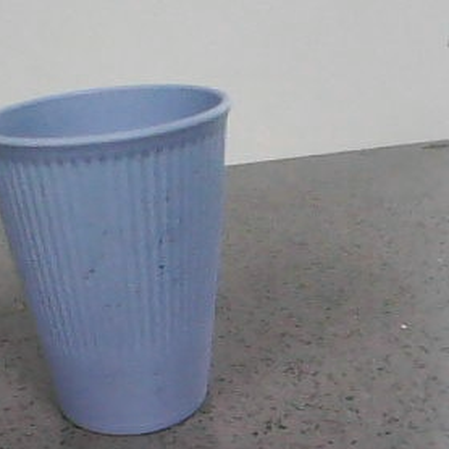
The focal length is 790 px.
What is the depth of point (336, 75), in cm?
55.8
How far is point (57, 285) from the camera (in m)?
0.248
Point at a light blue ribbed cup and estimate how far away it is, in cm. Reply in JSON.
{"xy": [109, 175], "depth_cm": 22.4}
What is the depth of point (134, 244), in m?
0.236
